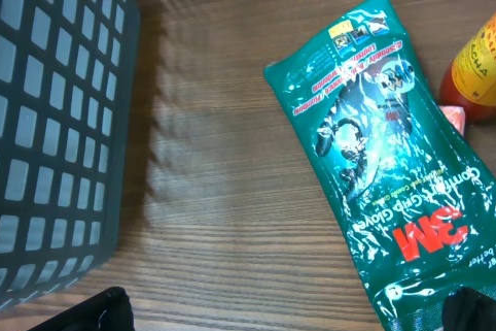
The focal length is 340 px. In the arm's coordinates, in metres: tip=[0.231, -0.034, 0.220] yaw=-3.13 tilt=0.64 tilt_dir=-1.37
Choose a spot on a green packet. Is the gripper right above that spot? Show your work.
Green packet: at (439, 236)
Spot straight below the gripper: (325, 263)
Gap right in the image ≈ 0.095 m
Gap up in the image ≈ 0.025 m
Image right, in the arm's axes = (cos(yaw), sin(yaw)) = (cos(-3.13), sin(-3.13)) = (-1.000, -0.012)
Image up, in the arm's axes = (-sin(yaw), cos(yaw)) = (0.012, -1.000)
Move = gap right * image right + gap up * image up = 0.095 * (-1.000, -0.012) + 0.025 * (0.012, -1.000) = (-0.095, -0.026) m
New position = tip + move = (0.231, -0.034) + (-0.095, -0.026) = (0.136, -0.060) m
Length of the move = sqrt((-0.095)^2 + (-0.026)^2) = 0.098 m
Lined up (within 0.02 m)? 0.098 >= 0.02, so no
